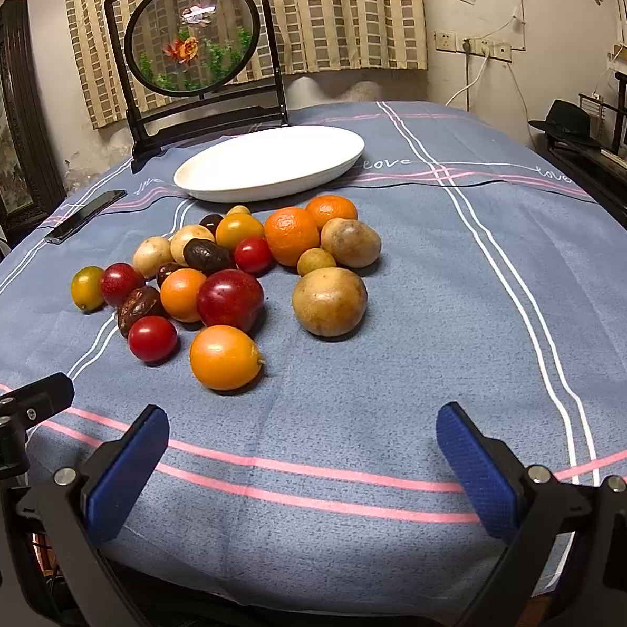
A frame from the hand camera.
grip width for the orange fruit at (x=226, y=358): 37 mm
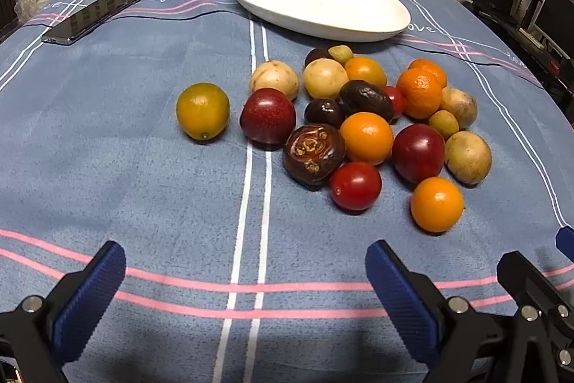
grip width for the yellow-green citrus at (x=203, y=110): 37 mm
